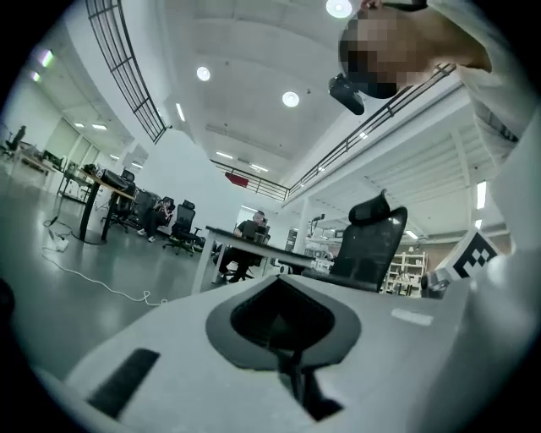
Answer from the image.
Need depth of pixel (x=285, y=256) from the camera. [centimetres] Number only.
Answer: 83.4
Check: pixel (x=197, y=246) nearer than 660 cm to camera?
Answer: yes
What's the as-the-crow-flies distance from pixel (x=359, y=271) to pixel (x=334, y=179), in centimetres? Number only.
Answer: 239.5
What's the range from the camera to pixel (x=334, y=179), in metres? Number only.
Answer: 2.536
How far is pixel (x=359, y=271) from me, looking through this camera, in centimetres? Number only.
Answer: 54.9
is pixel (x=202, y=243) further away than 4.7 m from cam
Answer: no
